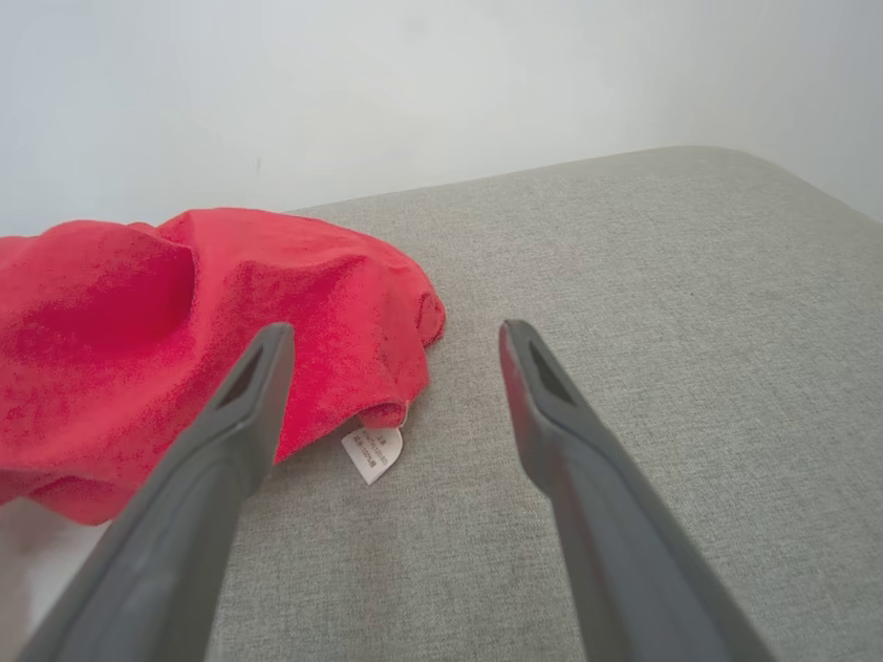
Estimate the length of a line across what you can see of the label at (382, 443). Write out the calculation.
True size: about 2.3 cm
Endpoints: (354, 462), (400, 432)
Apparent size = sqrt((400 - 354)^2 + (462 - 432)^2) = 55 px
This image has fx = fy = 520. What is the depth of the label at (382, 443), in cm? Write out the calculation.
Depth = focal length * true size / apparent size = 520 * 2.3 / 55 = 21.7 cm
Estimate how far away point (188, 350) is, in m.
0.19
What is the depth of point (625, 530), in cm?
6.6
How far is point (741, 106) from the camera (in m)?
0.58
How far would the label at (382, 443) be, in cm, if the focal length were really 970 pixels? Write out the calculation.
Depth = focal length * true size / apparent size = 970 * 2.3 / 55 = 40.6 cm
